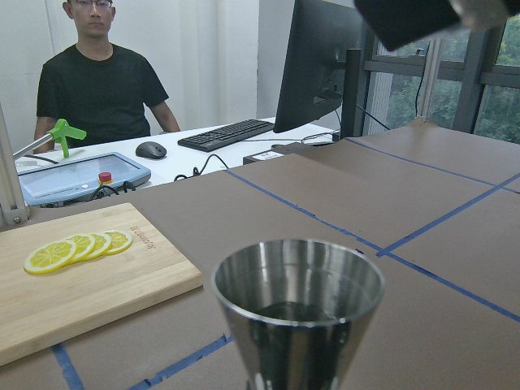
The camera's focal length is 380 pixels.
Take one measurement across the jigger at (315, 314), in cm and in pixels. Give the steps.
Physical span ~ 4.5 cm
Opposite edges: (225, 314), (372, 314)
Span in pixels = 372 - 225 = 147 px
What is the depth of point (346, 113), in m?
1.122
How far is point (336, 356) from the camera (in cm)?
11.2
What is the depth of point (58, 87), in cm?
155.6
